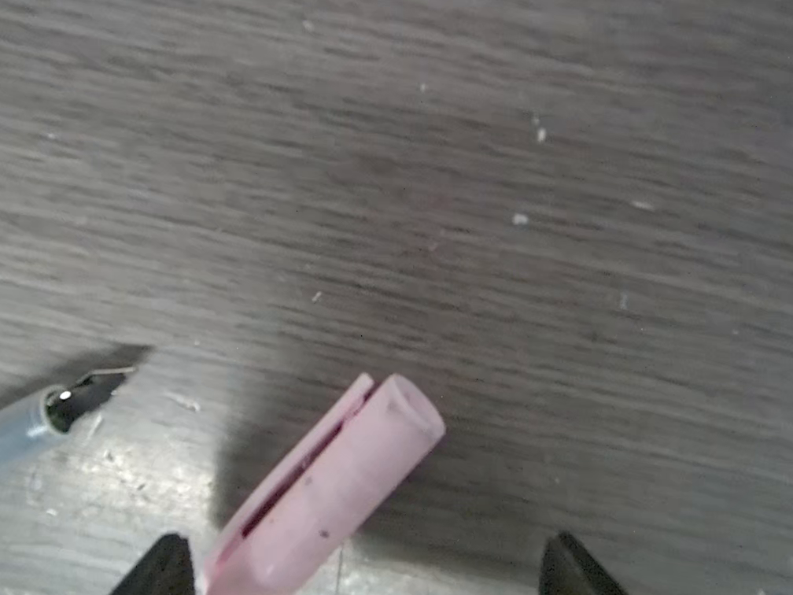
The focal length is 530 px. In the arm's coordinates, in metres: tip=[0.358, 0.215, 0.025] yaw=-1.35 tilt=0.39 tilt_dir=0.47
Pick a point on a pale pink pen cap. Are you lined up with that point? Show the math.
Pale pink pen cap: at (379, 431)
Spot straight below the gripper: (368, 527)
Offset right in the image: about 0.002 m
Offset up in the image: about 0.019 m
Image right, in the arm's axes = (cos(yaw), sin(yaw)) = (cos(-1.35), sin(-1.35)) = (0.219, -0.976)
Image up, in the arm's axes = (-sin(yaw), cos(yaw)) = (0.976, 0.219)
Move = offset right * image right + offset up * image up = 0.002 * (0.219, -0.976) + 0.019 * (0.976, 0.219) = (0.019, 0.002) m
Goal = tip + move = (0.358, 0.215) + (0.019, 0.002) = (0.377, 0.217) m
Length of the move = sqrt(0.019^2 + 0.002^2) = 0.019 m
Lined up (within 0.02 m)? 0.019 < 0.02, so yes
